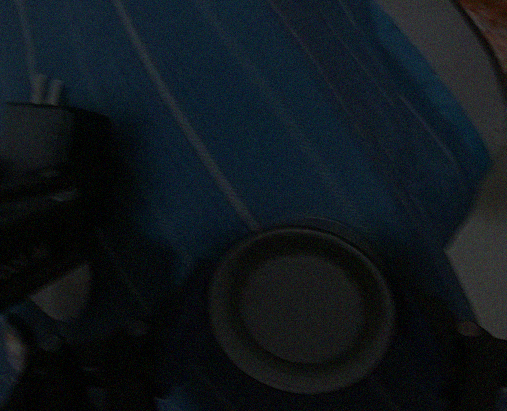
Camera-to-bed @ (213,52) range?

around 12.3 centimeters

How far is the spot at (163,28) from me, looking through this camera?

around 12.6 centimeters

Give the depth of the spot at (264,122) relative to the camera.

around 12.2 centimeters

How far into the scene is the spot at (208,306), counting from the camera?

around 10.2 centimeters

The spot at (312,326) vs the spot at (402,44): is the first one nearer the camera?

yep

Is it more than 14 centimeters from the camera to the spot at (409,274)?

nope

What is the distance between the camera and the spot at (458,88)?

around 35.8 centimeters

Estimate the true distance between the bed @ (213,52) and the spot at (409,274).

around 11.7 centimeters

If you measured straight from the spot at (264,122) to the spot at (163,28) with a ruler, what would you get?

around 6.9 centimeters

